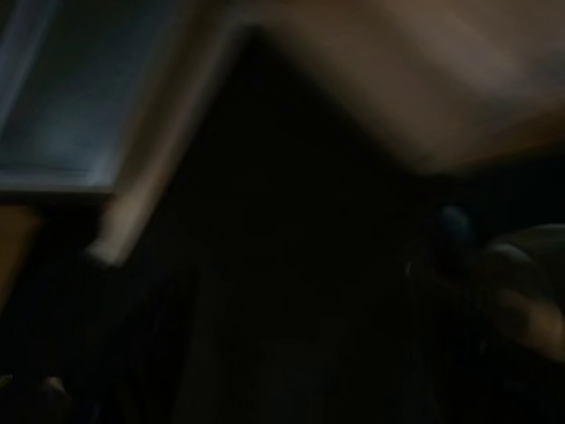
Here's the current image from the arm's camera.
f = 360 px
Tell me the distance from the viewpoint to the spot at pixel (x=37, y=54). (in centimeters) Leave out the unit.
48.2
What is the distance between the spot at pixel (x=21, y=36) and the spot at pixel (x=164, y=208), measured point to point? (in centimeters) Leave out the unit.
38.1
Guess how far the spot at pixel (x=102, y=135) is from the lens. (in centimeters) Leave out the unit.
66.1
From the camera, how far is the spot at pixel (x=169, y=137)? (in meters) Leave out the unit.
0.748
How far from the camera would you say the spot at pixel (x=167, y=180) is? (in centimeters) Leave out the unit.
75.6
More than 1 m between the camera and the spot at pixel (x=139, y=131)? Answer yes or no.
No.
